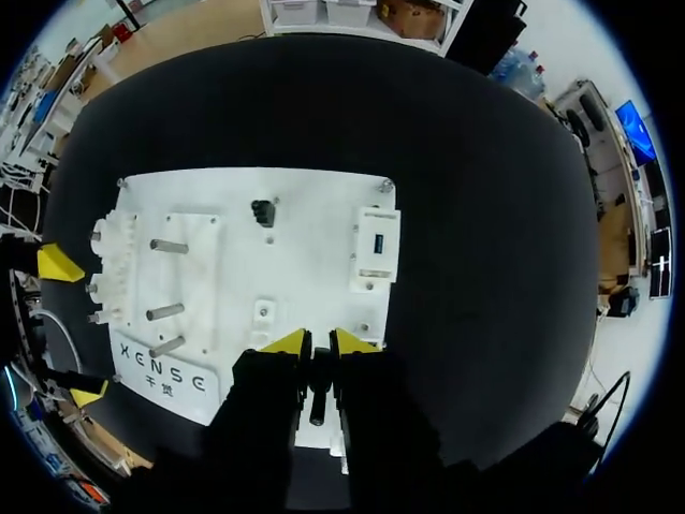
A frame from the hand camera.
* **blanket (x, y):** Not visible.
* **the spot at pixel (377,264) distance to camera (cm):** 14.5
